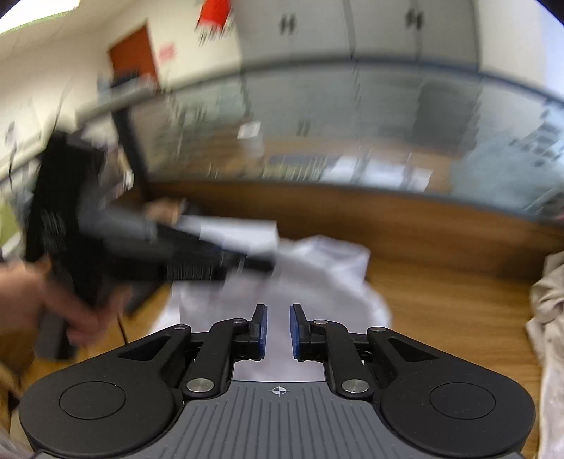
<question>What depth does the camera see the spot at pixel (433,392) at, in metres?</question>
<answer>0.048 m from the camera.</answer>
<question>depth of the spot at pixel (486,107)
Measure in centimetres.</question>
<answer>That's 25.8 cm.</answer>
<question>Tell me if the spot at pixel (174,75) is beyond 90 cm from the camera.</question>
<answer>Yes.</answer>
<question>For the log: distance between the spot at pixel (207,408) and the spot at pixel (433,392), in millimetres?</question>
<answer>Around 51 mm.</answer>
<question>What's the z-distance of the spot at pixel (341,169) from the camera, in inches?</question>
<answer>The spot at pixel (341,169) sits about 17.0 in away.</answer>
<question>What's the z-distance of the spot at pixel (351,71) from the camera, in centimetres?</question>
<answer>Somewhere near 31.8 cm.</answer>
